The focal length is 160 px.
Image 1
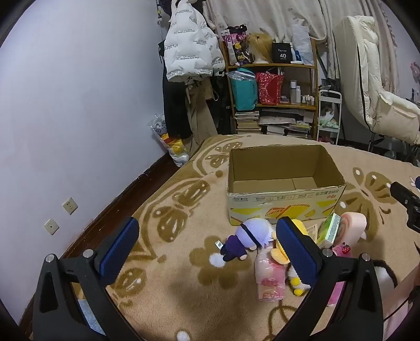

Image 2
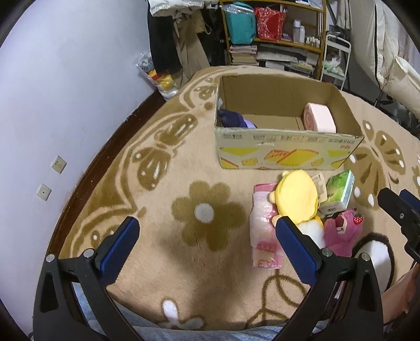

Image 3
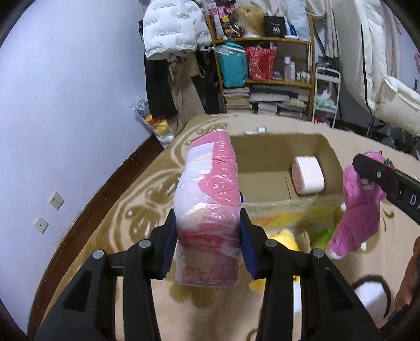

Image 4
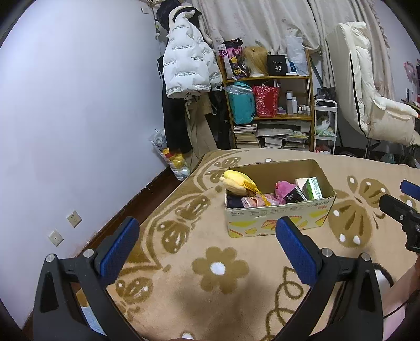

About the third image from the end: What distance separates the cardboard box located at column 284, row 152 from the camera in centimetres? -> about 22.9 cm
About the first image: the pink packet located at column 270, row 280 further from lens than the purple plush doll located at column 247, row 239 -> no
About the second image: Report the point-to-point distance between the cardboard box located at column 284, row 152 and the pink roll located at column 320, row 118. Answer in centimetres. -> about 13.2 cm
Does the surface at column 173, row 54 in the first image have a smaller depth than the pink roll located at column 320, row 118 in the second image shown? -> no
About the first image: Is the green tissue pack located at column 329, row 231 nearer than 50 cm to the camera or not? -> yes
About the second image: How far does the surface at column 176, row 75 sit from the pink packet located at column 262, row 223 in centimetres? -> about 116.5 cm
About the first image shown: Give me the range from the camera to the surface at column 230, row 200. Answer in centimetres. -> about 28.3 cm
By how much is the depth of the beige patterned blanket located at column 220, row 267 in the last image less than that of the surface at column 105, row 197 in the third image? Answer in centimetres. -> 71.2 cm
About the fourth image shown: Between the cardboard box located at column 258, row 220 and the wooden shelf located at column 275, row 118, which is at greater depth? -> the wooden shelf
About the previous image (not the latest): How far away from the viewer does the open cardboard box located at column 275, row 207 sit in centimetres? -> about 20.2 cm
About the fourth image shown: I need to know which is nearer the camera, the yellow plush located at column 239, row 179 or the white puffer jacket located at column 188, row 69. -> the yellow plush
